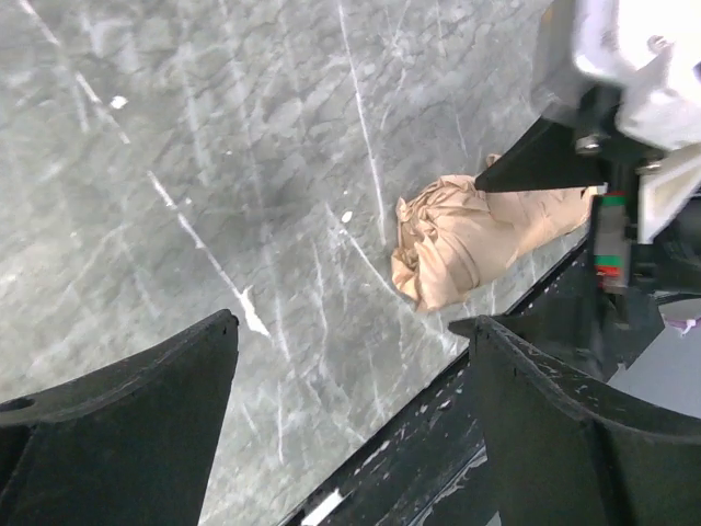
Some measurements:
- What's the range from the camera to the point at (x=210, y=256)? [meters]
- The camera is 0.277 m from the point at (x=210, y=256).
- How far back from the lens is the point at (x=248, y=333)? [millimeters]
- Approximately 287 mm.
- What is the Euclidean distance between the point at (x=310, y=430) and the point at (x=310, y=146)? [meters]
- They're about 0.180 m apart.
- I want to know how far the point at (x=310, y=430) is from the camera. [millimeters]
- Somewhere near 305 mm.
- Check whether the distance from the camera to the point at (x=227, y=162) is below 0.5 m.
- Yes.
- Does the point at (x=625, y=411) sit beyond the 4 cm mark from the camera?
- Yes.
